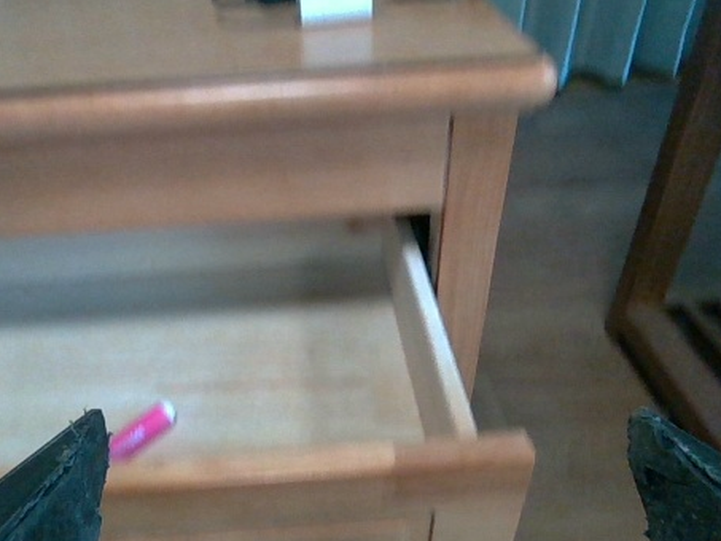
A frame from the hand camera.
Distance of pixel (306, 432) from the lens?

15.4 in.

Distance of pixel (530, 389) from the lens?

31.8 in.

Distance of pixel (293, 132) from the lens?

13.6 in.

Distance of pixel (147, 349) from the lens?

17.6 in.

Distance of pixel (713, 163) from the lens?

29.1 in.

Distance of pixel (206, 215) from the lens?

14.6 in.

